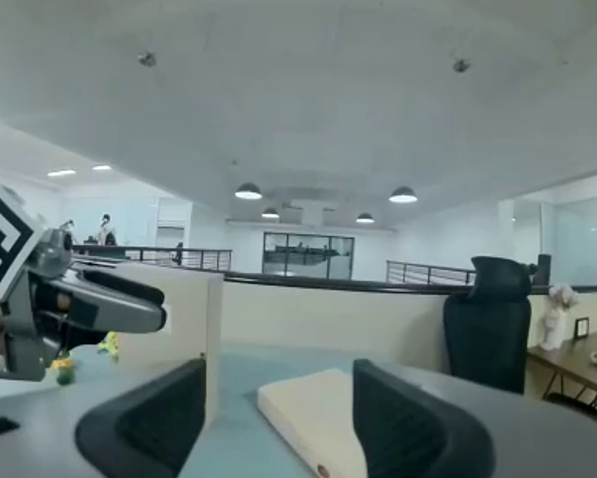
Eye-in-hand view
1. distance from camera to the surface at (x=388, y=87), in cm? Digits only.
300.8
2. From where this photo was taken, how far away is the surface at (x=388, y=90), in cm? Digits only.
306.2
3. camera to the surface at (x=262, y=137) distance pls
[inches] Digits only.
176.6
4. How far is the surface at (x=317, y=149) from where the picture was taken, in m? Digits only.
4.964
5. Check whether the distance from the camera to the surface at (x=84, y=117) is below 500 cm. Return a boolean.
true
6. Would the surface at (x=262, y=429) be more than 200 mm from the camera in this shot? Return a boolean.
true
